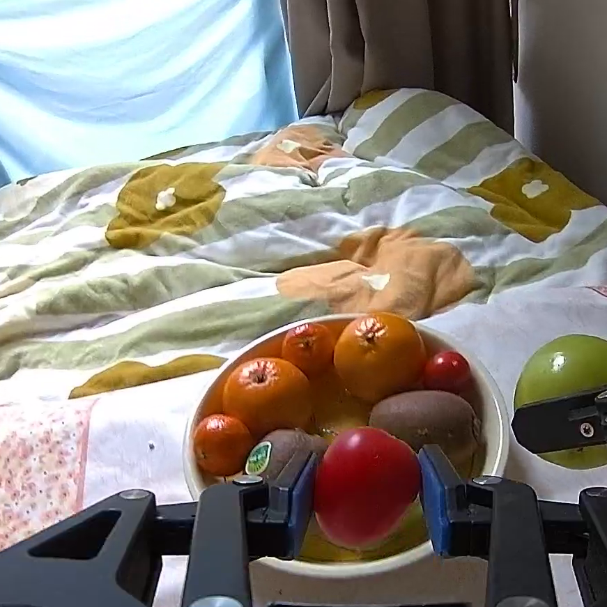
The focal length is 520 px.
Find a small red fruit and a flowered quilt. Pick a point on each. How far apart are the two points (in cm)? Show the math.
Small red fruit: at (447, 372), depth ≈ 32.6 cm
Flowered quilt: at (238, 236), depth ≈ 83.4 cm
Offset across the image ≈ 33.0 cm
Depth offset = 83.4 - 32.6 = 50.8 cm
Total distance = √(offset across the image² + depth offset²) = √(33.0² + 50.8²) = 60.6 cm
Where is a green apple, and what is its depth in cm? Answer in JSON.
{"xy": [573, 372], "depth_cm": 16.9}
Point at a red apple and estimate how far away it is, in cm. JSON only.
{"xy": [367, 494], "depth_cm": 13.3}
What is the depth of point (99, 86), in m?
1.206
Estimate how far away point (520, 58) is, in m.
1.252
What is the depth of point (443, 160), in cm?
103.1
